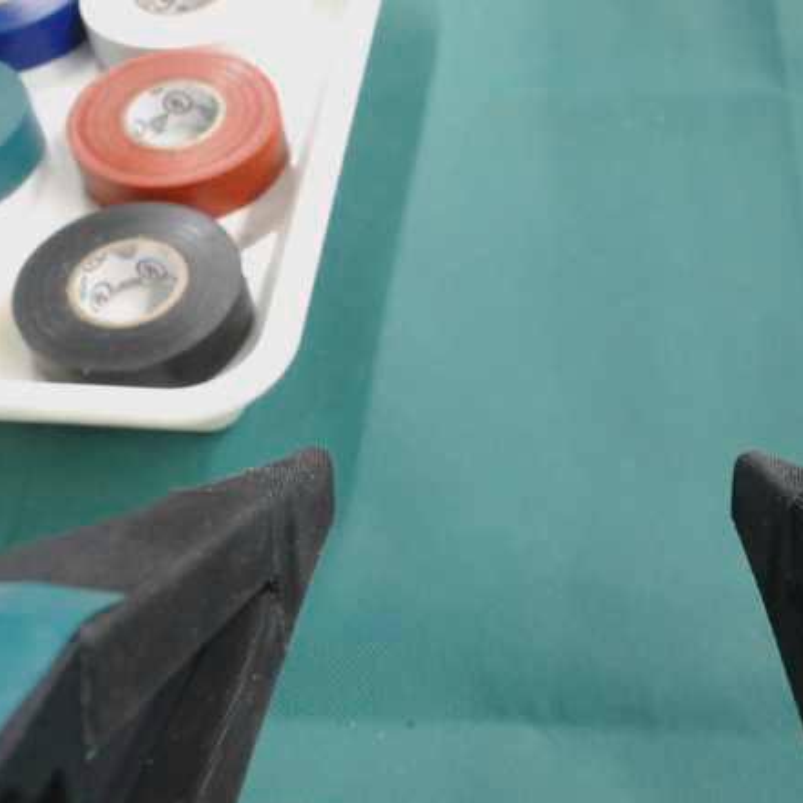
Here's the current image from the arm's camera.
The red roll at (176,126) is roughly 7.5cm across.
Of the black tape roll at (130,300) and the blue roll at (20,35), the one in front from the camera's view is the black tape roll.
